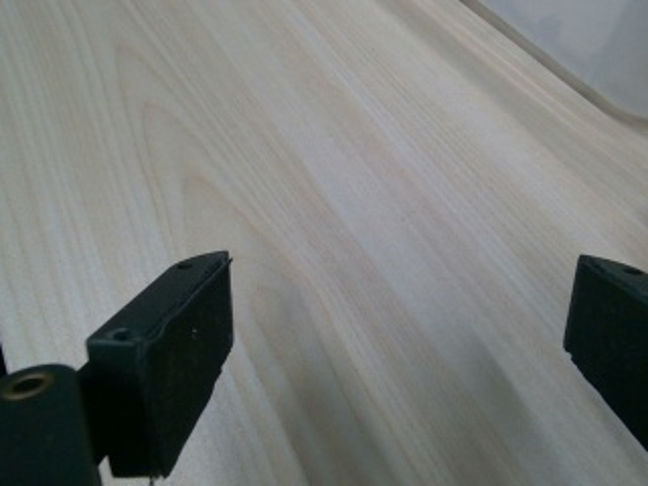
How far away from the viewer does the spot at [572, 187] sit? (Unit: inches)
Its depth is about 5.7 inches.
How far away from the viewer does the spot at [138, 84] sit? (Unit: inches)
Its depth is about 7.2 inches.
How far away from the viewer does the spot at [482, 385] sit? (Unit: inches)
Its depth is about 4.6 inches.
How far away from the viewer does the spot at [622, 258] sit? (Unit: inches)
Its depth is about 5.1 inches.
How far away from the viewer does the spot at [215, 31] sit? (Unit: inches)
Its depth is about 7.7 inches.
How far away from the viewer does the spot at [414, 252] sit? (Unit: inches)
Its depth is about 5.4 inches.
